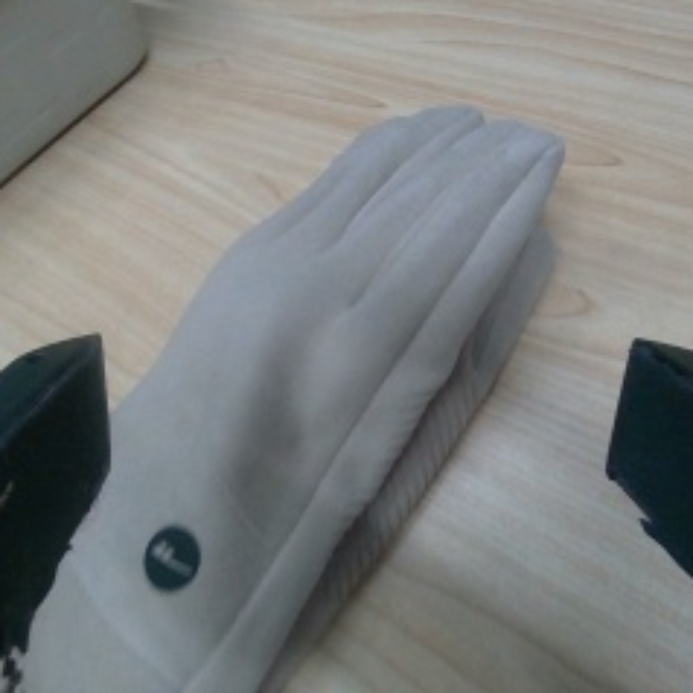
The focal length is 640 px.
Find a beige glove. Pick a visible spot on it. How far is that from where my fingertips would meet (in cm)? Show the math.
Where the fingertips would meet: at (346, 380), depth ≈ 11.2 cm
Beige glove: at (272, 412), depth ≈ 16.7 cm
Forward = object depth − fingertip depth = 16.7 − 11.2 = 5.5 cm
Right of the fingertips ≈ -1.5 cm
Down from the fingertips ≈ 1.2 cm
Straight-line distance = √(forward² + right² + down²) = √(5.5² + (-1.5)² + 1.2²) = 5.8 cm
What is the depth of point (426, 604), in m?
0.157
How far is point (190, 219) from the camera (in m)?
0.260
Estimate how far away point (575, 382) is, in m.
0.181
